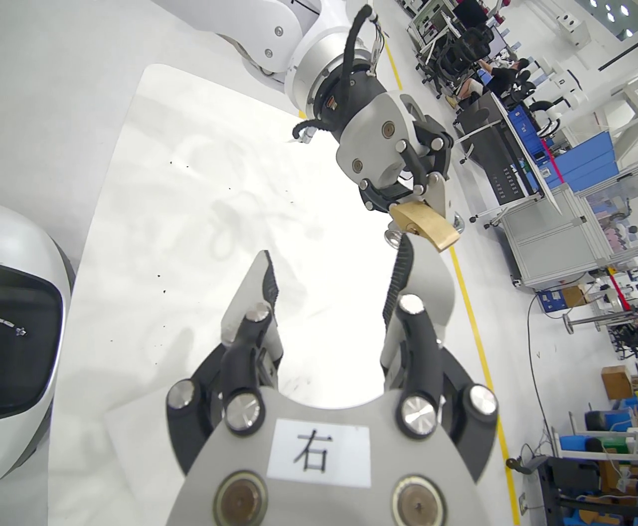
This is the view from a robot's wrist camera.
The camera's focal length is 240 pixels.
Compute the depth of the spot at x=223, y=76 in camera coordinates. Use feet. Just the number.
4.9
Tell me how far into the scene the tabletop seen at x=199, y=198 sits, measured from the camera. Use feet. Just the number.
1.1
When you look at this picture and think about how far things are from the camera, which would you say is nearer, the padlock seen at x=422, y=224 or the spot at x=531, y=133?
padlock seen at x=422, y=224
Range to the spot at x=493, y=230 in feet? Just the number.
9.9
